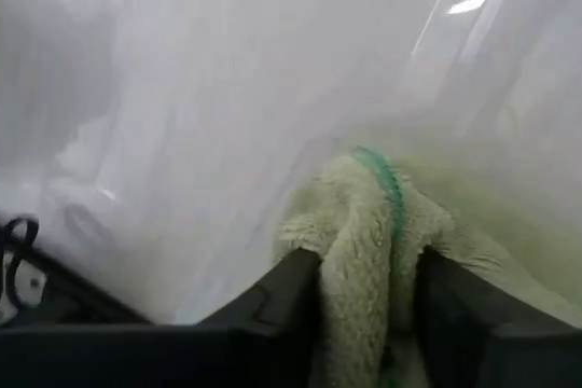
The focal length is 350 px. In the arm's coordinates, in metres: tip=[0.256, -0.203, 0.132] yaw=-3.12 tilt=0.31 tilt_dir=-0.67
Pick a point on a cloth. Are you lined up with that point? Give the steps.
Cloth: at (363, 219)
Where the gripper would land: (365, 258)
Error right in the image: about 0.001 m
Error up in the image: about 0.015 m
Image right, in the arm's axes = (cos(yaw), sin(yaw)) = (cos(-3.12), sin(-3.12)) = (-1.000, -0.022)
Image up, in the arm's axes = (-sin(yaw), cos(yaw)) = (0.022, -1.000)
Move = error right * image right + error up * image up = 0.001 * (-1.000, -0.022) + 0.015 * (0.022, -1.000) = (-0.001, -0.015) m
Goal = tip + move = (0.256, -0.203) + (-0.001, -0.015) = (0.255, -0.218) m
Distance to move = sqrt((-0.001)^2 + (-0.015)^2) = 0.015 m
Lined up (within 0.02 m)? 0.015 < 0.02, so yes
